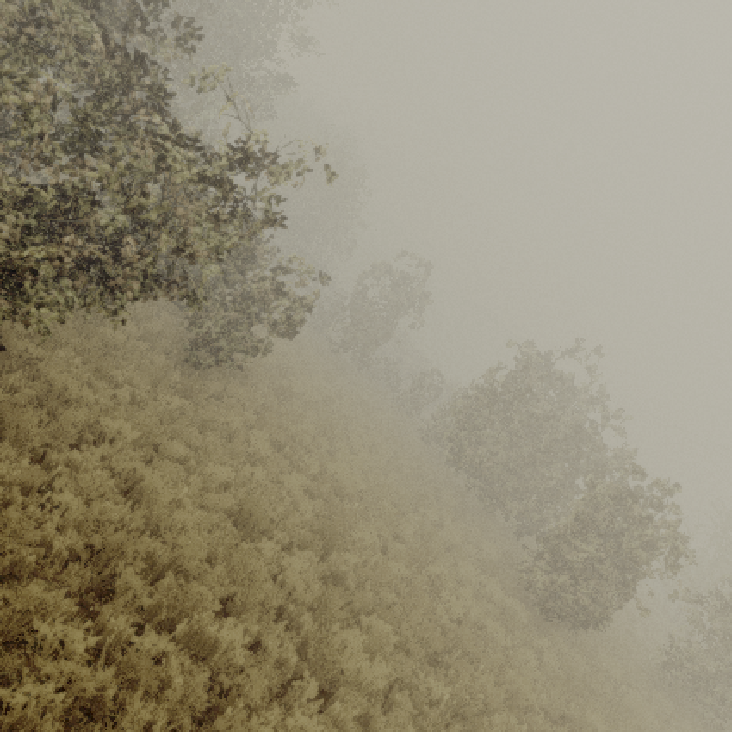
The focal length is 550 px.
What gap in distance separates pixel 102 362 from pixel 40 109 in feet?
16.7

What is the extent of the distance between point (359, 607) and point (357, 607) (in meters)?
0.04

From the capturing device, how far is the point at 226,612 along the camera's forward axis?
24.2ft

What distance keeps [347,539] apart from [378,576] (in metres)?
1.03

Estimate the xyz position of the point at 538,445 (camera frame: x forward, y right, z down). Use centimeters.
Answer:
(1989, 606, 274)

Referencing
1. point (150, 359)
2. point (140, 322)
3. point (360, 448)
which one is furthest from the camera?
point (360, 448)

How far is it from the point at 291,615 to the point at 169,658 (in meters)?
2.53

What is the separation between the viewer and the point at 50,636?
4.77 meters

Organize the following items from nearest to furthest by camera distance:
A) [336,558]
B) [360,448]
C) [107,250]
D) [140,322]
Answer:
[107,250], [336,558], [140,322], [360,448]

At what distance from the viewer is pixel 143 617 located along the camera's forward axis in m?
6.09

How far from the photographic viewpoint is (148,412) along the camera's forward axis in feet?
31.6

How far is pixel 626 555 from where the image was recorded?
47.0ft

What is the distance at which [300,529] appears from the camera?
9.68 metres

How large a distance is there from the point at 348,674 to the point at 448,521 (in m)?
9.79

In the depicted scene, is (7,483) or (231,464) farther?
(231,464)

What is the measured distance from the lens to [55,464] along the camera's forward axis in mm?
7384

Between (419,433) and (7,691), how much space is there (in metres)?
24.9

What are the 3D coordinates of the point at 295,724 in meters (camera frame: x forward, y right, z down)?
(5.99, -0.75, 3.72)

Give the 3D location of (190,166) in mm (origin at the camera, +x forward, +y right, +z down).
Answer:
(7216, -2379, -2709)

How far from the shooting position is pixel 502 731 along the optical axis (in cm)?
841

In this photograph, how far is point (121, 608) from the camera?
224 inches

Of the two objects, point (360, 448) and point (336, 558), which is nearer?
point (336, 558)

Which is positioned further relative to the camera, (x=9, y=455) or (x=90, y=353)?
(x=90, y=353)
